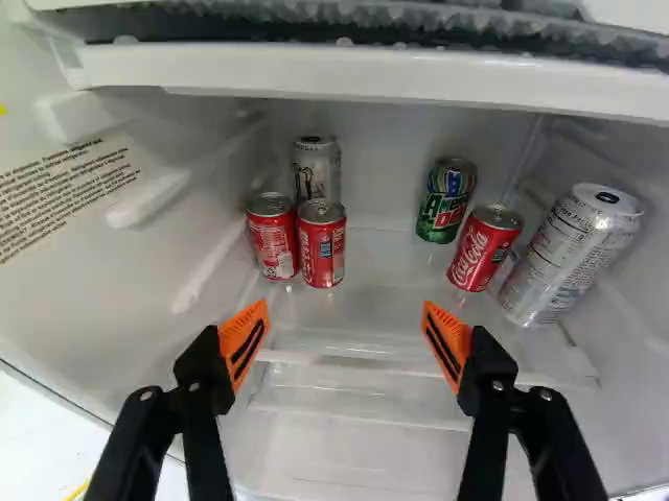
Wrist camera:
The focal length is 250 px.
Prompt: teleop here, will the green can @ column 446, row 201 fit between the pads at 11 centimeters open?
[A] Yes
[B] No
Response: A

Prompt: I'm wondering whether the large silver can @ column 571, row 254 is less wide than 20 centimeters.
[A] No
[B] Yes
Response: B

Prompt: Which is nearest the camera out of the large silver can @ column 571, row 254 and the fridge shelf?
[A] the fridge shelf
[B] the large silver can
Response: B

